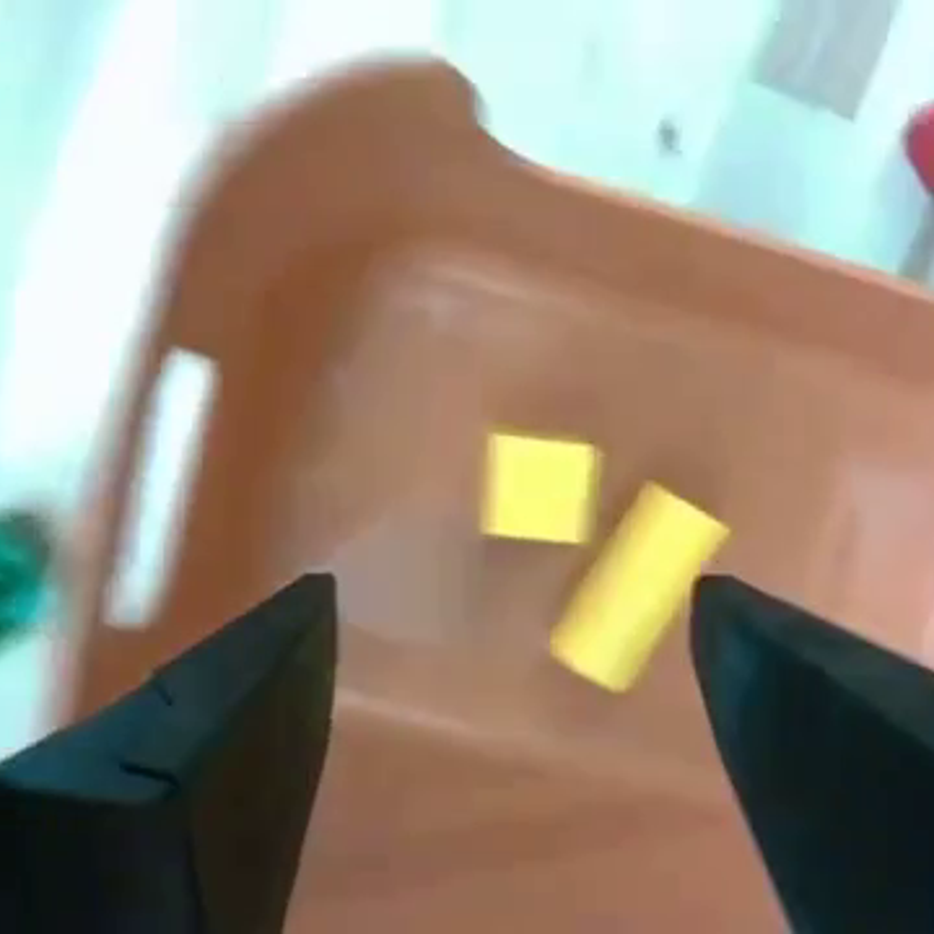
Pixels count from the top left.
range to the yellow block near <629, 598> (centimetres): 25
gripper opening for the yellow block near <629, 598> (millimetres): 28
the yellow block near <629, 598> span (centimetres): 6
